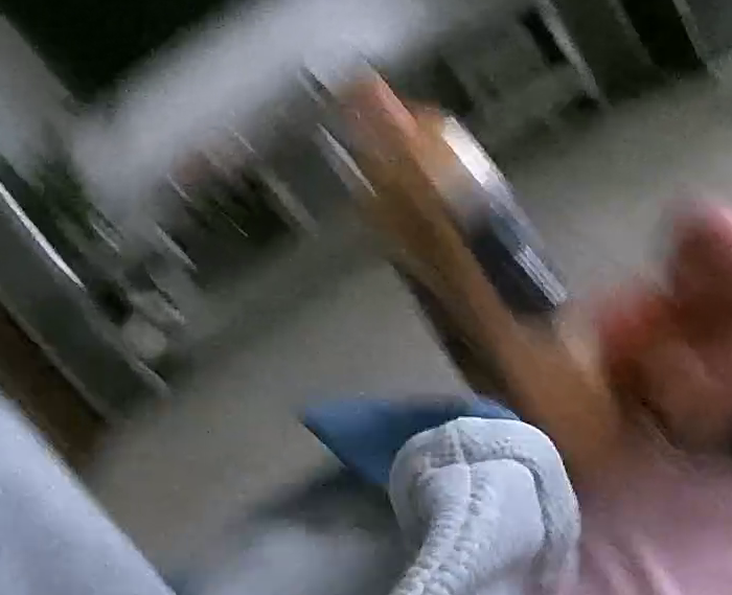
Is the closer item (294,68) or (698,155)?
(698,155)

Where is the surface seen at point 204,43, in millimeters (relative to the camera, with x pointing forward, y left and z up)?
(2273, 487, 791)

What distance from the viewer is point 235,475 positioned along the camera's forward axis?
1729mm

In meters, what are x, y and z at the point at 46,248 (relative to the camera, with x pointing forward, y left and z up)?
(2.251, 0.969, 0.180)

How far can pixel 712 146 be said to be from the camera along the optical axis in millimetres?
1721

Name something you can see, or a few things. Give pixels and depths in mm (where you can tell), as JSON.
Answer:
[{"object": "garment", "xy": [455, 525]}, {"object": "orange juice bottle", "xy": [465, 254], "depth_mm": 435}]

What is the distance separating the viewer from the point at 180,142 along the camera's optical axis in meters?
2.37

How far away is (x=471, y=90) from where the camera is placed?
7.422 feet

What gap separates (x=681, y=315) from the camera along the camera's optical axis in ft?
1.61

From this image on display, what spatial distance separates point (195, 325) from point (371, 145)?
2.08 metres

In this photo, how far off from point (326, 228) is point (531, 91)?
0.72m

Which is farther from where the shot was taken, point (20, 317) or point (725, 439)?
point (20, 317)

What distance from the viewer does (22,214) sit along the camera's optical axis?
2.23 meters

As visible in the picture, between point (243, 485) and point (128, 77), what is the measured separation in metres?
1.34

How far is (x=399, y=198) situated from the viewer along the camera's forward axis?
430 mm

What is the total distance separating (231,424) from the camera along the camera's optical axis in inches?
77.55

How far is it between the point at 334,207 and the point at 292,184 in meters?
0.14

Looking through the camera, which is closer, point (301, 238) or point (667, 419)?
point (667, 419)
